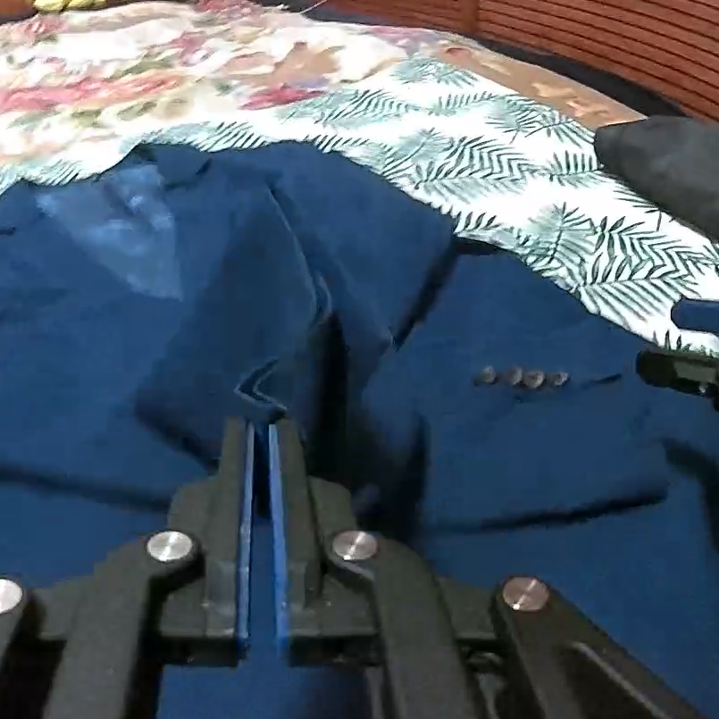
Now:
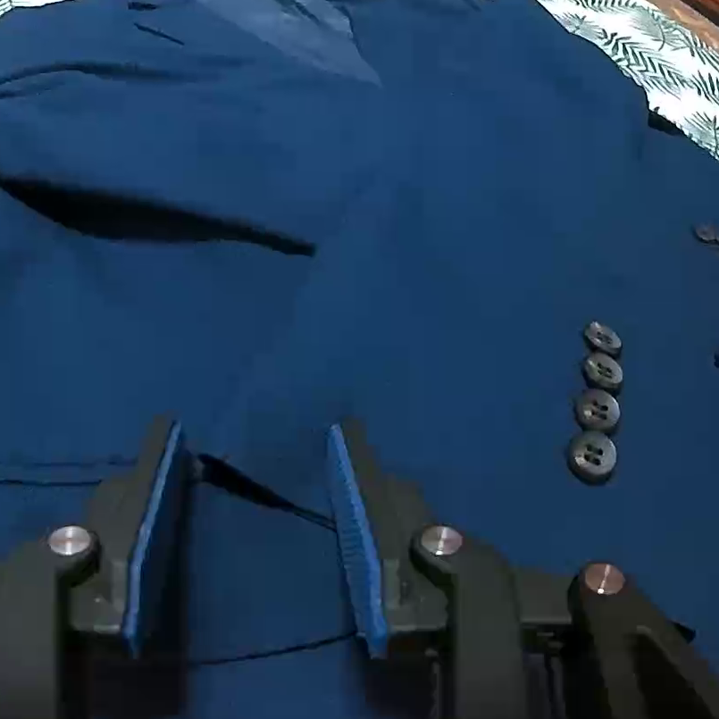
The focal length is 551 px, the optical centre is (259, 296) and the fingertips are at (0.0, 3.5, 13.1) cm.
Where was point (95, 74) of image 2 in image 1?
out of view
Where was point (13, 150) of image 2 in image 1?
out of view
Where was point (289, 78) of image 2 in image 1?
[105, 303]
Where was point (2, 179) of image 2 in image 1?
out of view
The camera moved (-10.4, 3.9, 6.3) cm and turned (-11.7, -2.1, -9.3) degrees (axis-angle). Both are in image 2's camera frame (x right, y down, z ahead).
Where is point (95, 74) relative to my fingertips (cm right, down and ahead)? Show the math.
Match in image 1: out of view, so can't triangulate
Estimated depth ≈ 26.4 cm
Right of the camera ≈ -8.7 cm
Down from the camera ≈ -11.7 cm
From the fingertips = (right, down, depth) - fingertips = (-8.7, -11.7, 26.4) - (0.0, 3.5, 13.1) = (-8.7, -15.2, 13.3) cm
Would the fingertips close on that exact spot? no
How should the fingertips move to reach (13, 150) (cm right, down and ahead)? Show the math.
Match in image 1: out of view, so can't triangulate
Estimated depth ≈ 19.4 cm
Right of the camera ≈ -9.6 cm
Down from the camera ≈ -5.7 cm
From the fingertips = (right, down, depth) - fingertips = (-9.6, -5.7, 19.4) - (0.0, 3.5, 13.1) = (-9.6, -9.2, 6.3) cm
Would the fingertips close on that exact spot? no
